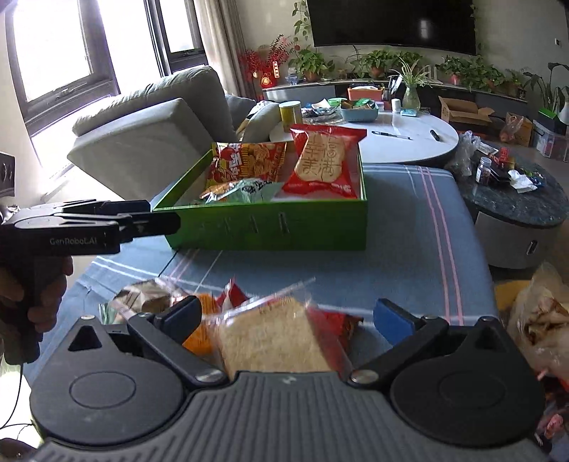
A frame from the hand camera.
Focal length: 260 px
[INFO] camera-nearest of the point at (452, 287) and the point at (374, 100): the point at (452, 287)
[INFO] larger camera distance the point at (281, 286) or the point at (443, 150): the point at (443, 150)
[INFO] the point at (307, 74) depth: 2.080 m
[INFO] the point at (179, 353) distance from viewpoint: 0.065 m
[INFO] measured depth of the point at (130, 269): 0.342 m
